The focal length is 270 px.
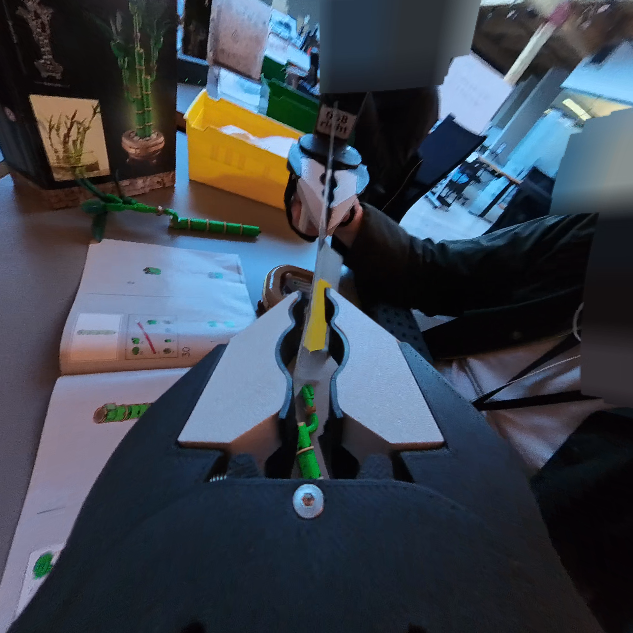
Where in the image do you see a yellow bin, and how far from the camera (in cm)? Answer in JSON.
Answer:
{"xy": [233, 161], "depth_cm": 47.7}

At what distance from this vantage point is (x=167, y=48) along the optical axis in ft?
1.10

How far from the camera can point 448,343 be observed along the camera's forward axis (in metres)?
0.47

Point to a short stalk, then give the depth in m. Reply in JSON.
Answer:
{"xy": [304, 443], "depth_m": 0.248}

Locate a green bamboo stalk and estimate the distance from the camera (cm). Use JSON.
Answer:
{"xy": [212, 226], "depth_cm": 41.2}

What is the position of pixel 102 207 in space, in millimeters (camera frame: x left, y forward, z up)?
(255, 316, 130)

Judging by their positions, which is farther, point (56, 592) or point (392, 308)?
point (392, 308)

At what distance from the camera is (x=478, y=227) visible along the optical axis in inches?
165.99

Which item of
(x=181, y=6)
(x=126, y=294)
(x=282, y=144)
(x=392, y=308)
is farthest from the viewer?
(x=181, y=6)

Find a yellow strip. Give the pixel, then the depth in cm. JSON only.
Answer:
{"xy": [316, 322], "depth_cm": 16.9}

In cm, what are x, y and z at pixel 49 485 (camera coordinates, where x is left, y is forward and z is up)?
(17.8, 17.7, -11.3)

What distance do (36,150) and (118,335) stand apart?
0.23 metres

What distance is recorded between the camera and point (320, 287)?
0.17 m

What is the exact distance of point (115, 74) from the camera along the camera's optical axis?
11.89 inches

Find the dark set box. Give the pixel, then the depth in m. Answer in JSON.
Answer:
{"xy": [85, 92], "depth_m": 0.289}

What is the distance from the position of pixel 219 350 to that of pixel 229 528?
5.5 centimetres

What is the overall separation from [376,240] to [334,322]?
350 mm

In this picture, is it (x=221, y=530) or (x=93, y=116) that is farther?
(x=93, y=116)

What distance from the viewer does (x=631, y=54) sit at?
12.996 feet

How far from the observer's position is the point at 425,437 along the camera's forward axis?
6.5 cm

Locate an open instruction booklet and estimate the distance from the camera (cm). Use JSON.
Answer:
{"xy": [154, 301], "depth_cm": 29.7}

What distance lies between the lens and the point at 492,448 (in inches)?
2.46

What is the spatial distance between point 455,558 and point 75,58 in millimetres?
458
